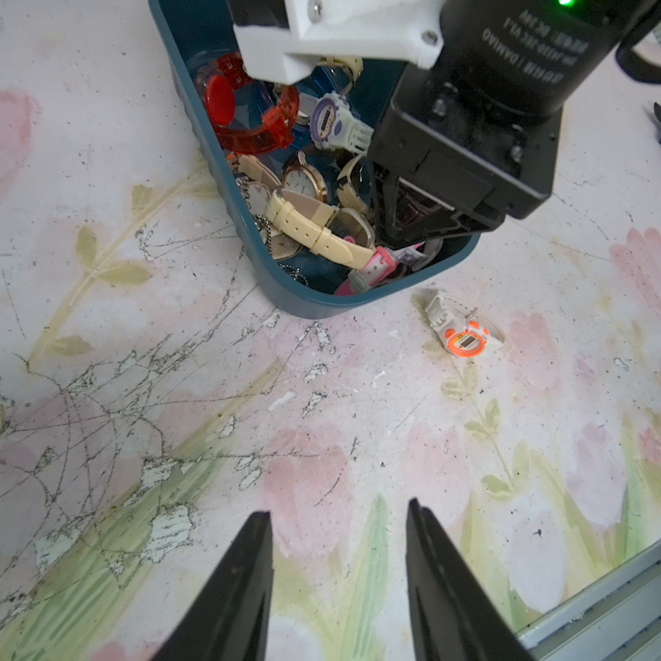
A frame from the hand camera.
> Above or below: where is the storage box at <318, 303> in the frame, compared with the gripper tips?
Above
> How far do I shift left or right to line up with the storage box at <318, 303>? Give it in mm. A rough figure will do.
Left: 12 mm
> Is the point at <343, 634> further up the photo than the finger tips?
No
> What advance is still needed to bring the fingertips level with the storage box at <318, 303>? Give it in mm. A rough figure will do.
117 mm
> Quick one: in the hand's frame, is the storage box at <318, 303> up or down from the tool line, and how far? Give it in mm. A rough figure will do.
Up: 8 mm
